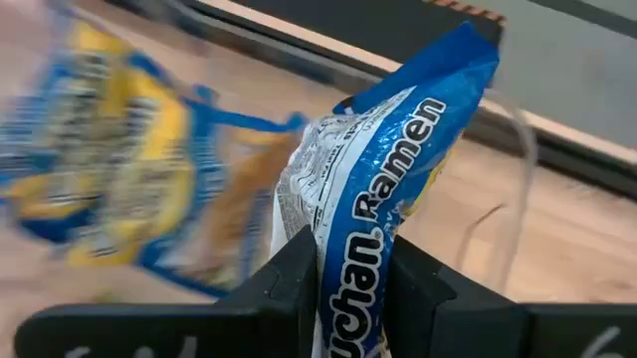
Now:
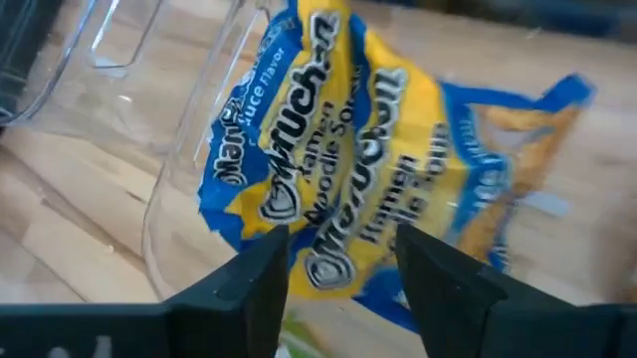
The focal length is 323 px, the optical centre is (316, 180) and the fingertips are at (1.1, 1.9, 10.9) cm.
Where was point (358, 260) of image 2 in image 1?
[120, 231]
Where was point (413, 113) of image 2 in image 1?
[160, 131]
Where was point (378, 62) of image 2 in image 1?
[141, 93]
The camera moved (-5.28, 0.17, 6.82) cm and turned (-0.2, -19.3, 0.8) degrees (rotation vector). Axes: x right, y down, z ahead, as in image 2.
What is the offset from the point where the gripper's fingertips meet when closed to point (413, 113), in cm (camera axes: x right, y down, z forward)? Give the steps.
Same point in image 1: (160, 131)
Lens distortion: small
With the camera's turn undone = (160, 131) rotated by (0.2, 19.3, -0.8) degrees = (279, 136)
Shift in x = 279 − 413 = -134 px
Pixels from centre = 279 − 316 = -37 px
Depth = (focal length × move right − pixels from centre × move ahead) ÷ shift = (323 × (-5.28) − (-37) × 6.82) ÷ (-134) = (-1705.44 − (-252.34)) ÷ (-134) = -1453.1 ÷ (-134) = 10.8 cm
Right of the camera = (x − centre x) × depth ÷ focal length = (413 − 316) × 10.8 ÷ 323 = 3.2 cm
Down from the camera = (y − centre y) × depth ÷ focal length = (113 − 180) × 10.8 ÷ 323 = -2.2 cm
Offset = (right, down, depth) − fingertips = (3.2, -2.2, 10.8) − (1.1, 1.9, 10.9) = (2.1, -4.1, -0.1) cm
Between the fingers? no
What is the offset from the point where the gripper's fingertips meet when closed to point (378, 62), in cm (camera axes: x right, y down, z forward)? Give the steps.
Same point in image 1: (141, 93)
Lens distortion: small
With the camera's turn undone = (141, 93) rotated by (0.2, 19.3, -0.8) degrees = (263, 103)
Shift in x = 263 − 378 = -115 px
Pixels from centre = 263 − 316 = -53 px
Depth = (focal length × move right − pixels from centre × move ahead) ÷ shift = (323 × (-5.28) − (-53) × 6.82) ÷ (-115) = (-1705.44 − (-361.46)) ÷ (-115) = -1343.98 ÷ (-115) = 11.7 cm
Right of the camera = (x − centre x) × depth ÷ focal length = (378 − 316) × 11.7 ÷ 323 = 2.2 cm
Down from the camera = (y − centre y) × depth ÷ focal length = (62 − 180) × 11.7 ÷ 323 = -4.3 cm
Offset = (right, down, depth) − fingertips = (2.2, -4.3, 11.7) − (1.1, 1.9, 10.9) = (1.1, -6.2, 0.8) cm
Between the fingers? no
